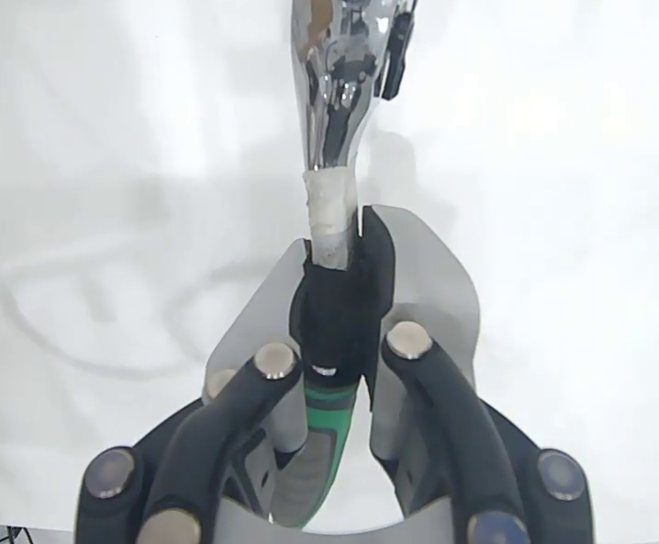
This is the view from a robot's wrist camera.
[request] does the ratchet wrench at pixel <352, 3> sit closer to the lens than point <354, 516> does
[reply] Yep.
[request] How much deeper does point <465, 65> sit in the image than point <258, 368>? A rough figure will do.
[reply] Roughly 0.03 metres.
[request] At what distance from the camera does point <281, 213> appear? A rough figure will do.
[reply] Roughly 0.15 metres.
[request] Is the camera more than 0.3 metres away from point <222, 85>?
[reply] Nope.
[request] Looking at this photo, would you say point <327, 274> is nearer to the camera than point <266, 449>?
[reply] Nope.
